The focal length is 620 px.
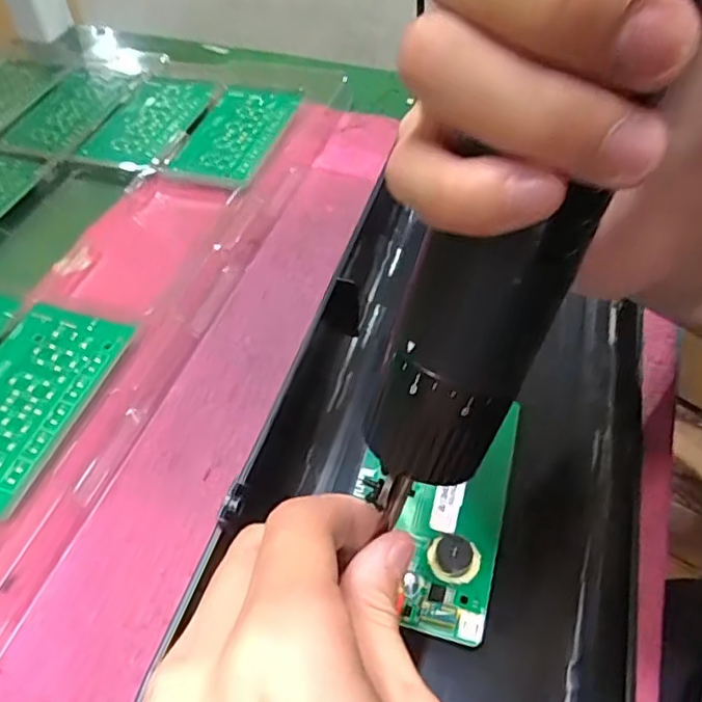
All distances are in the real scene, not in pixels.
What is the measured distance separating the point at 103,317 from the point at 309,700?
0.827 ft

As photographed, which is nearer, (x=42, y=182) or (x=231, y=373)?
(x=231, y=373)

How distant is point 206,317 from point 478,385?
8.52 inches

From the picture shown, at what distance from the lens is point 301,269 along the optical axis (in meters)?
0.353

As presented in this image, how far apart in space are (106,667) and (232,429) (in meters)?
0.107

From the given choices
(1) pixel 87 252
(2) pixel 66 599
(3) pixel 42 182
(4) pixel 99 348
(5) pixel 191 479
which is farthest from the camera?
(3) pixel 42 182

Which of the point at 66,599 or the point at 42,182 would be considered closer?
the point at 66,599

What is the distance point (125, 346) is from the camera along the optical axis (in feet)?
1.018

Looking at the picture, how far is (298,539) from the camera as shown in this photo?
14.8 centimetres

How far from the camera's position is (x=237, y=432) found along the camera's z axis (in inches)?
11.34

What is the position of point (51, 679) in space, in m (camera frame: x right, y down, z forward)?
(-0.107, 0.118, 0.222)

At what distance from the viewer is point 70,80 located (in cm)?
49.1

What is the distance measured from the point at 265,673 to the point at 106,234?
32.0 cm

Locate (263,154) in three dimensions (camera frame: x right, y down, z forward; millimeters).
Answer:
(-59, -131, 414)

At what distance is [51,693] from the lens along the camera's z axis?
22.0 centimetres

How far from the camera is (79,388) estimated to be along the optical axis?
11.56 inches

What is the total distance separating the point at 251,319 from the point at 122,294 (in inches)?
2.89

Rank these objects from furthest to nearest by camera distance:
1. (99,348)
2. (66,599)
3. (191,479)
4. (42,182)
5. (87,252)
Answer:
1. (42,182)
2. (87,252)
3. (99,348)
4. (191,479)
5. (66,599)

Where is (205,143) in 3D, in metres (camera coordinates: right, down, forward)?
(-0.099, -0.141, 0.422)

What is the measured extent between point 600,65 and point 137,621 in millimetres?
234

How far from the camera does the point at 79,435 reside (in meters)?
0.281

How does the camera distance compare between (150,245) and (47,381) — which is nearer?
(47,381)

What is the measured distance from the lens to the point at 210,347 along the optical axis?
318 millimetres
